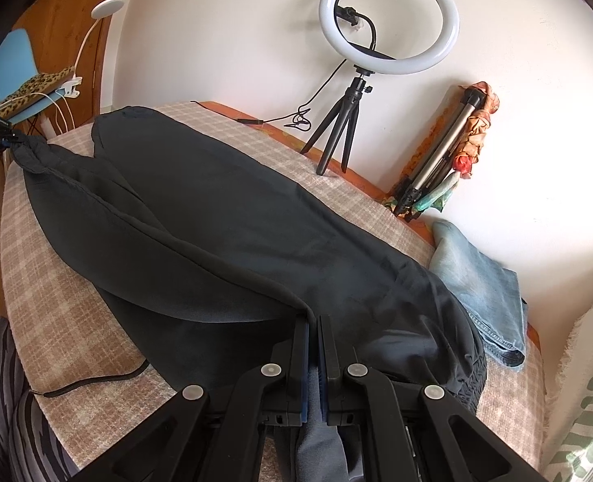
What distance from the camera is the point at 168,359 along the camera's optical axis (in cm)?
15.6

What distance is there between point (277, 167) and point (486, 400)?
50.3 centimetres

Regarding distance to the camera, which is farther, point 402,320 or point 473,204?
point 473,204

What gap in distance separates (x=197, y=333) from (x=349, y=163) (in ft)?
1.600

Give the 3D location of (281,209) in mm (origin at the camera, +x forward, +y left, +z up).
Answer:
(330, 20, 42)

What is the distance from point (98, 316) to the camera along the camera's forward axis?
6.36 inches

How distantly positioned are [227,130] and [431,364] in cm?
54.8

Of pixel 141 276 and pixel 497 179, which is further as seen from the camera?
pixel 497 179

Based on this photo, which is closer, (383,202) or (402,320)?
(402,320)

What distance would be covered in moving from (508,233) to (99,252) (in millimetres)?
645

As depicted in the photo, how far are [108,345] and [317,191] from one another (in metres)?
0.368

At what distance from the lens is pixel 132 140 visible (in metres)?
0.357

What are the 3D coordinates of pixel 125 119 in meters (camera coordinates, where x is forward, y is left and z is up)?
(0.410, 0.378, 0.271)

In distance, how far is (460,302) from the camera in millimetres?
256

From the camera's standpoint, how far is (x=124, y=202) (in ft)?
0.795

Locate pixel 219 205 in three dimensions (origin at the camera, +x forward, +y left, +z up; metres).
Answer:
(0.298, 0.094, 0.044)

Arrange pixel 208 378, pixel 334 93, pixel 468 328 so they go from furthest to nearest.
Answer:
pixel 334 93 > pixel 468 328 > pixel 208 378

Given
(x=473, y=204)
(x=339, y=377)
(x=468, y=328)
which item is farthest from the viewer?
(x=473, y=204)

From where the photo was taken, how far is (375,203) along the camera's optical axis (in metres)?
0.445

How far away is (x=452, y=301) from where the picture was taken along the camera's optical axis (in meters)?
0.249

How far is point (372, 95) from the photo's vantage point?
0.438 meters

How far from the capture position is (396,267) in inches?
11.24

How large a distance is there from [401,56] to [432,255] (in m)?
0.391
